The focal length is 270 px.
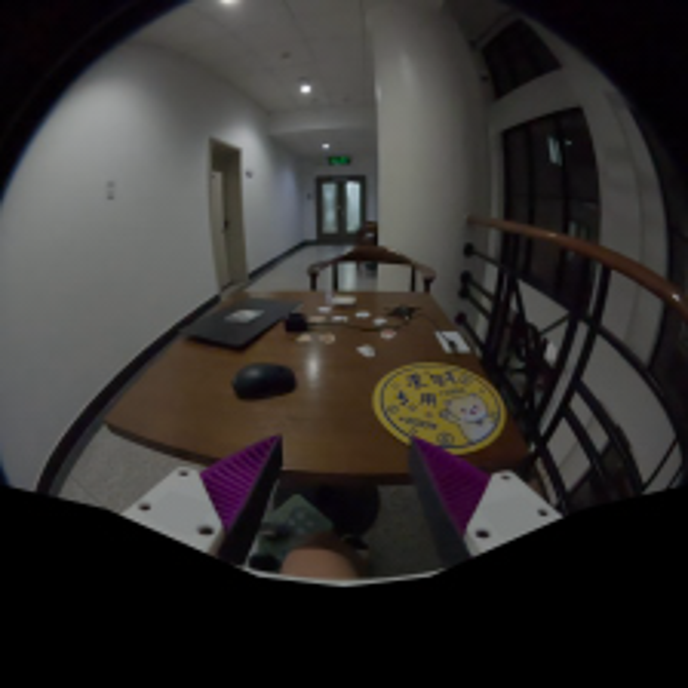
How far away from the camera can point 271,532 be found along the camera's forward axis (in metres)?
0.779

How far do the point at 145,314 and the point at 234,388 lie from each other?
2.099m

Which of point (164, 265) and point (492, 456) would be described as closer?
point (492, 456)

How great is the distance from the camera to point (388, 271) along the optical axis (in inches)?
79.08

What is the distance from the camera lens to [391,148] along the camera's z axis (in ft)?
4.825

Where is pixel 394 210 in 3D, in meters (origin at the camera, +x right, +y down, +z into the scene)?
(0.344, -0.911, 1.667)

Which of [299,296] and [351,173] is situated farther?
[351,173]

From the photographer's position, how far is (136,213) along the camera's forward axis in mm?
1443

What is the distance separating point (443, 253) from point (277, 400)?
1529mm

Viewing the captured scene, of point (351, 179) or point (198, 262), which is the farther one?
point (351, 179)

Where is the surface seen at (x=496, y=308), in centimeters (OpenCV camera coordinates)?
(76.7, -17.4, 120.2)

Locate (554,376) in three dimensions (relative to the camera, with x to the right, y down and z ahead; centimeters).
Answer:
(72.9, 11.5, 71.3)

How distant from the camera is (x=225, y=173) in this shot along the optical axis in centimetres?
304.5

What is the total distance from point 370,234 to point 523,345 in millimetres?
4018

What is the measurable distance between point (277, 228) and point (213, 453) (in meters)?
5.518

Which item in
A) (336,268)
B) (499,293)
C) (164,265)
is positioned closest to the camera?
(499,293)

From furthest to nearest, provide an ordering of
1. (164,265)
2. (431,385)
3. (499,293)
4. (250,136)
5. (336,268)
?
(250,136), (164,265), (336,268), (499,293), (431,385)

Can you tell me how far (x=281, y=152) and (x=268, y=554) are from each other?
19.813 ft

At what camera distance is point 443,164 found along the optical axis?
4.270 feet

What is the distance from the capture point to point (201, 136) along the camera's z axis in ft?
6.244

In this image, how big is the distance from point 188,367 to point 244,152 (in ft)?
13.032

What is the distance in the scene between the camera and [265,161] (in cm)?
381.0

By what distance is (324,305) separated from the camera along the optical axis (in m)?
0.807
